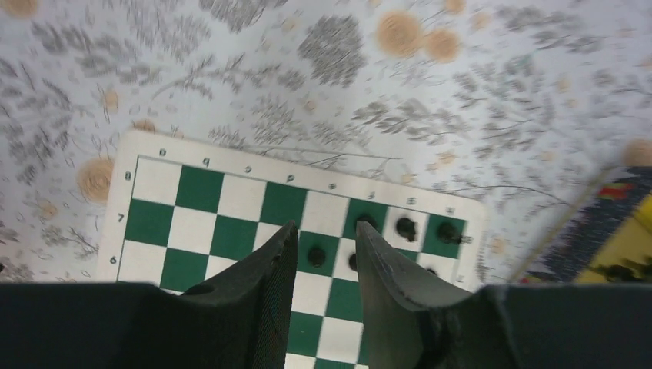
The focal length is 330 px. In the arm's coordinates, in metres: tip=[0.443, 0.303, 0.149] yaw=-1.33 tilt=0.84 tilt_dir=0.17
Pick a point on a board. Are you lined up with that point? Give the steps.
Board: pixel (204, 197)
Going straight down, the gripper lands at: (317, 202)
Offset right in the image ≈ -0.098 m
Offset up in the image ≈ 0.005 m
Image right, in the arm's axes = (cos(yaw), sin(yaw)) = (cos(-1.33), sin(-1.33)) = (0.238, -0.971)
Image up, in the arm's axes = (-sin(yaw), cos(yaw)) = (0.971, 0.238)
Move = offset right · image right + offset up · image up = -0.098 · (0.238, -0.971) + 0.005 · (0.971, 0.238) = (-0.018, 0.096) m
New position = tip + move = (0.443, 0.303) + (-0.018, 0.096) = (0.425, 0.399) m
Length of the move = √((-0.018)² + 0.096²) = 0.098 m
Lined up (within 0.02 m)? 0.098 ≥ 0.02, so no
